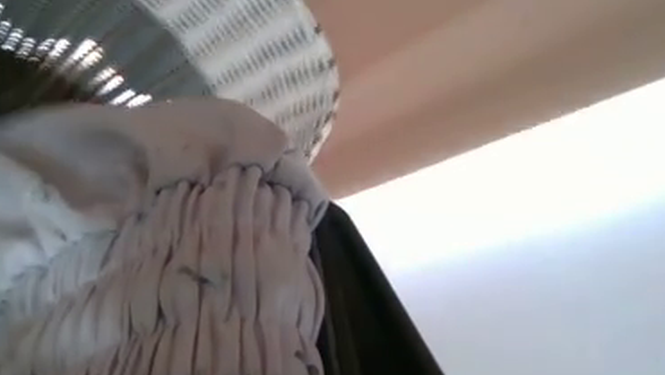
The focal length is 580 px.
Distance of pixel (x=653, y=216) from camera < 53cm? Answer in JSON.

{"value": false}

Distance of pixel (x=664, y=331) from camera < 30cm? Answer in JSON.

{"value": false}

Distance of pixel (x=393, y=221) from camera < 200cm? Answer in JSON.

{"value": true}

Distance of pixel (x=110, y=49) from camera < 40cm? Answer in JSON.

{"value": false}

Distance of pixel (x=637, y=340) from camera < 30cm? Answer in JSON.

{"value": false}

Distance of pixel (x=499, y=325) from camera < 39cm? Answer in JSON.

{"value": false}

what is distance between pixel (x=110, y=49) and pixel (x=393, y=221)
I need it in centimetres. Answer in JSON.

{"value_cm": 53.6}

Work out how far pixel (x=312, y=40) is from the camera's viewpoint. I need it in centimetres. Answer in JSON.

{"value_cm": 59.5}

